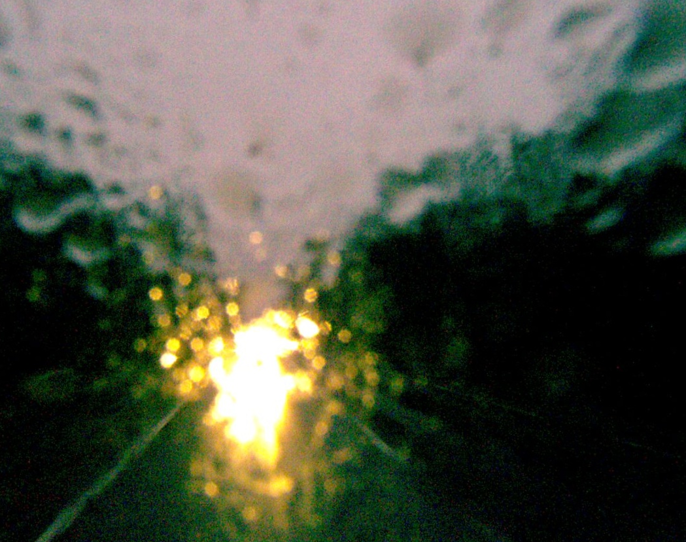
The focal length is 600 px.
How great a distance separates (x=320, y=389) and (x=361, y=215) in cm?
4973

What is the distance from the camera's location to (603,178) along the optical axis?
41.7 m

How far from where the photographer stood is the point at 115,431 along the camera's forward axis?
10.5 metres

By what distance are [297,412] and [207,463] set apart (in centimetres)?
497

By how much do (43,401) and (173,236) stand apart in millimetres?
42216

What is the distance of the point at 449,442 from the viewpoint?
8.98 m

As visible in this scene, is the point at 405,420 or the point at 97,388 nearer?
the point at 405,420

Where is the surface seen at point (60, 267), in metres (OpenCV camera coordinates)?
(-14.95, -0.30, 30.10)

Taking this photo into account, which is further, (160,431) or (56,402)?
(56,402)

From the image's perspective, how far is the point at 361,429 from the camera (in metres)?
9.85

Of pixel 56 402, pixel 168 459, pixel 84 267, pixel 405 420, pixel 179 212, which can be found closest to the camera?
pixel 168 459

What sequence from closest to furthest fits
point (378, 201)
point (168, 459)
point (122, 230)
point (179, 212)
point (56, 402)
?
point (168, 459) < point (56, 402) < point (122, 230) < point (179, 212) < point (378, 201)

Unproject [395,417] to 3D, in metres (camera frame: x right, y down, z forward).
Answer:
(1.02, 2.80, 11.48)

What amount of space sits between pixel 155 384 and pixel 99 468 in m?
13.5

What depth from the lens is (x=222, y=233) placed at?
58.4m

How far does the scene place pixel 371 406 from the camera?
12.8 metres

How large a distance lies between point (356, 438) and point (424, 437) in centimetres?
109

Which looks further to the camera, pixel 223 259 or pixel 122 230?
pixel 223 259

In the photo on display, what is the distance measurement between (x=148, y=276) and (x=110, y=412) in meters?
36.0

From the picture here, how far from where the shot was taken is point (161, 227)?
53503 millimetres

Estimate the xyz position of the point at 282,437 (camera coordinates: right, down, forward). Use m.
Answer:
(-0.95, 2.63, 9.24)

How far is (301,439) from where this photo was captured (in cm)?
908

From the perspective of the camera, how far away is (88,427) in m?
11.0
